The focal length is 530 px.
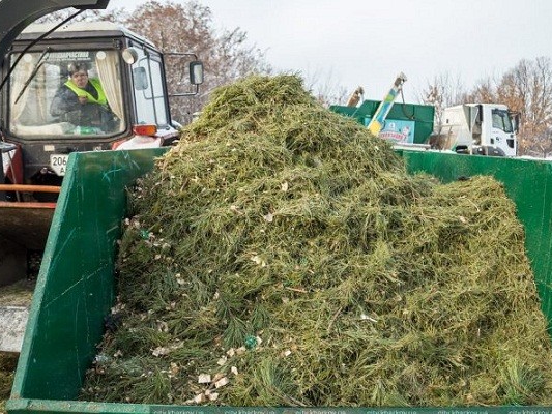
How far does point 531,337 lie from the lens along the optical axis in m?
2.66

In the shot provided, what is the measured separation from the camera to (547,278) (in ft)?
9.23

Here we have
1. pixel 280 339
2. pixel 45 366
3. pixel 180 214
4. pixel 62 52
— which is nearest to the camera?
pixel 45 366

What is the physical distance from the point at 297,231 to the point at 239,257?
359mm

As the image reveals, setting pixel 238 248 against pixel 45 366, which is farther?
pixel 238 248

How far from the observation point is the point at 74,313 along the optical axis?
237cm

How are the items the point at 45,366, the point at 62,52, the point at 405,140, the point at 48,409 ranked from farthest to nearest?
the point at 405,140
the point at 62,52
the point at 45,366
the point at 48,409

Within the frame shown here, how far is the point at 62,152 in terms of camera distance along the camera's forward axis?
4.65 m

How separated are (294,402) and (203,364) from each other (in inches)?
18.7

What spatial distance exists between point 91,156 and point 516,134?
16084 mm

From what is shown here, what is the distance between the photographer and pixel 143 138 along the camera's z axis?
187 inches

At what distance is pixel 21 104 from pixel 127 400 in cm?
360

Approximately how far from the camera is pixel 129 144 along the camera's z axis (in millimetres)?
4642

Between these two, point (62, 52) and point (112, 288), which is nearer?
point (112, 288)

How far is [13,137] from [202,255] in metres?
2.86

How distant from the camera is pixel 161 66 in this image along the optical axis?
20.2 ft

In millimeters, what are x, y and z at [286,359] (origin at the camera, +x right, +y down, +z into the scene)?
(46, 679, 2378)

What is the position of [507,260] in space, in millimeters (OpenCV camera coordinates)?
(1298, 299, 3010)

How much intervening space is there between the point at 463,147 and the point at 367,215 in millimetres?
12606

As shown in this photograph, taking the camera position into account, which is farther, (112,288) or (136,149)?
(136,149)

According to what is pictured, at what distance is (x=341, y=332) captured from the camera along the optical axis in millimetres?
2472

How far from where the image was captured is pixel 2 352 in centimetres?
285

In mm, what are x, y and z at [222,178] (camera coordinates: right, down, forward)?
(-329, -174, 3262)
